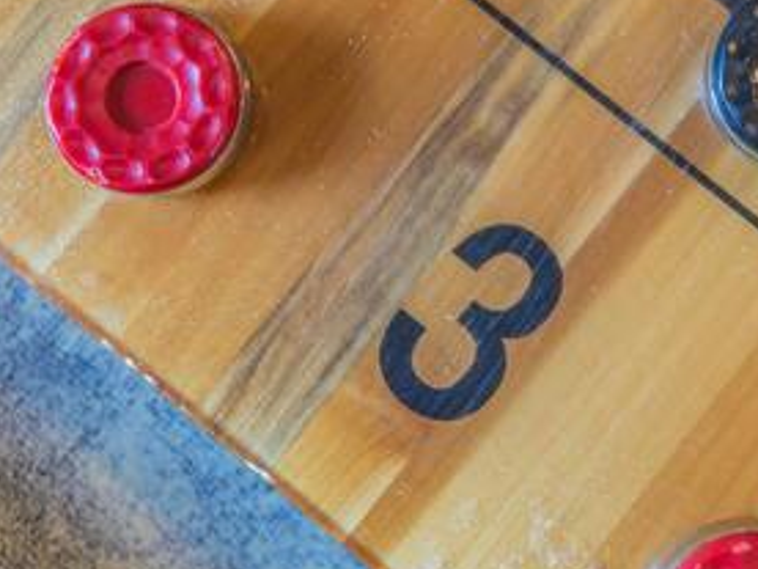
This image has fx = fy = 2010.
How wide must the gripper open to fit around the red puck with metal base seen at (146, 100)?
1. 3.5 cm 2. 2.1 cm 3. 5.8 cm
3. 5.8 cm
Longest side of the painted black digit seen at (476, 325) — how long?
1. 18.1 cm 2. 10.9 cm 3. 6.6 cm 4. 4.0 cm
3. 6.6 cm
